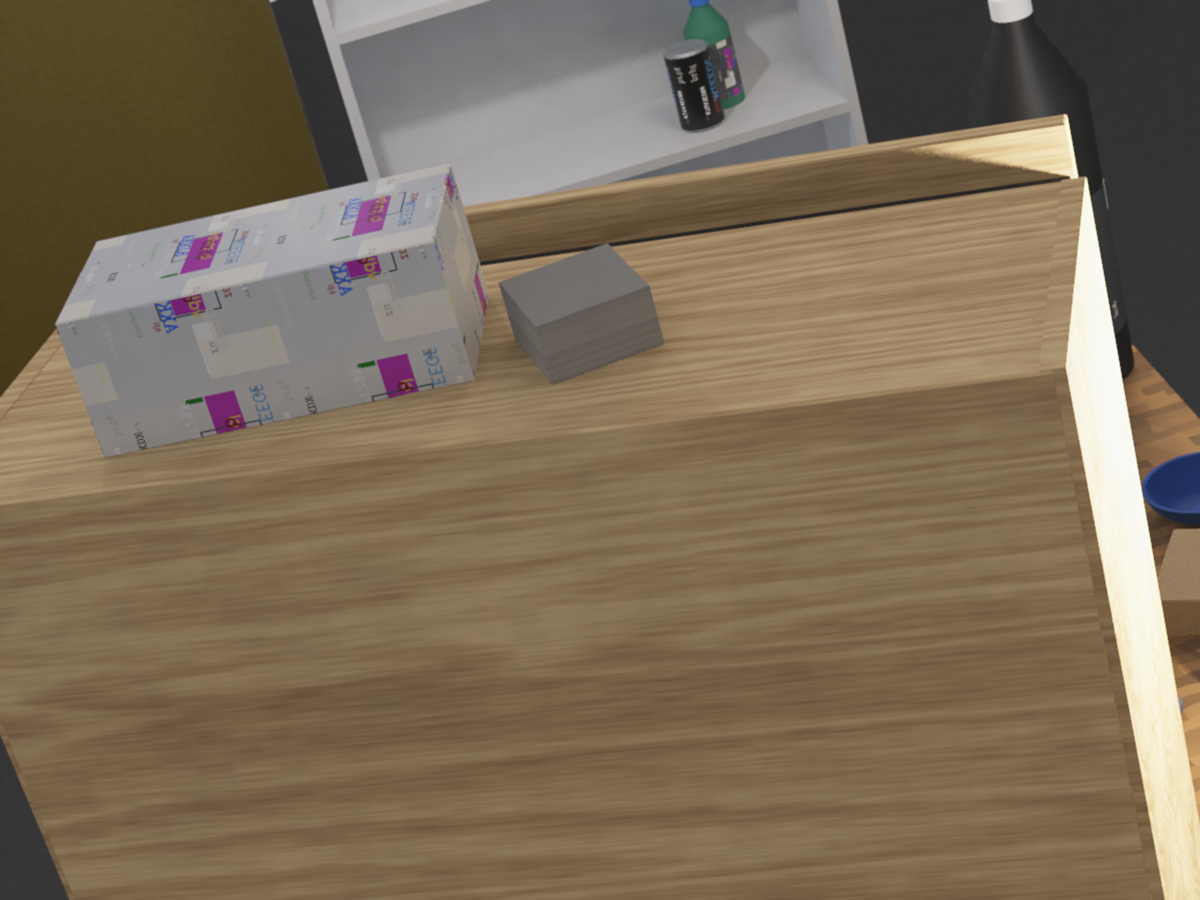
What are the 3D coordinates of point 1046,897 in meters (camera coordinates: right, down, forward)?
(0.192, 0.193, 1.144)

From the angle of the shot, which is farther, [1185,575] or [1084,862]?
[1185,575]

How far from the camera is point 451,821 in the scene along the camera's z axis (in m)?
1.189

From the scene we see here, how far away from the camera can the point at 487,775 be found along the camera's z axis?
3.845 feet

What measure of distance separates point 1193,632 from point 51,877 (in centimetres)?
181.5

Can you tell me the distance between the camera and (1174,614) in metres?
1.699

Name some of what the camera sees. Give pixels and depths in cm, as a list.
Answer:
- block (581,313): 111.2 cm

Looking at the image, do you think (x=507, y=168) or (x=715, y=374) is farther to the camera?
(x=507, y=168)

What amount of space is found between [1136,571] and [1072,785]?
0.119m

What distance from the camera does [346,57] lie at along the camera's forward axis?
392.0cm

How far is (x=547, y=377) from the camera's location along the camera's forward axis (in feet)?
3.688

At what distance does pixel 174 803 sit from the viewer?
121.6cm

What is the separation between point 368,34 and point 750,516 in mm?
2680

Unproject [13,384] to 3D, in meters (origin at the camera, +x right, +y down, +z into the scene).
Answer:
(-0.280, -0.031, 1.268)

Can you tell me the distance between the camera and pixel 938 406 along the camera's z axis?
1.036 m

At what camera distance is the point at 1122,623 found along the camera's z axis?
1.104 metres

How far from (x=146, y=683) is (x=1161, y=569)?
78.7 cm
